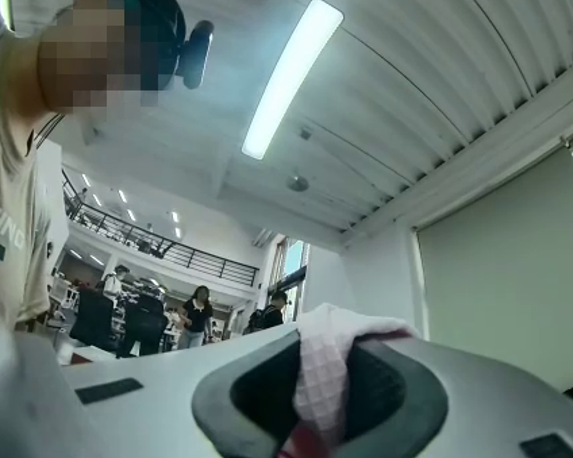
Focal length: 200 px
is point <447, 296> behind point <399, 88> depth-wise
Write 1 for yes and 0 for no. 1
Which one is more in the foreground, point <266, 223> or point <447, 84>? point <447, 84>
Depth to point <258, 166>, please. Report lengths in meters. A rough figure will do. 2.2
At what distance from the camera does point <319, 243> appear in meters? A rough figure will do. 3.0
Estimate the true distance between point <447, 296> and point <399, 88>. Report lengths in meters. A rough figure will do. 1.8
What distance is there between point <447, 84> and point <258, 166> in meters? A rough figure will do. 1.9
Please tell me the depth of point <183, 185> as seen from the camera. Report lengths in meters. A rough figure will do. 2.5
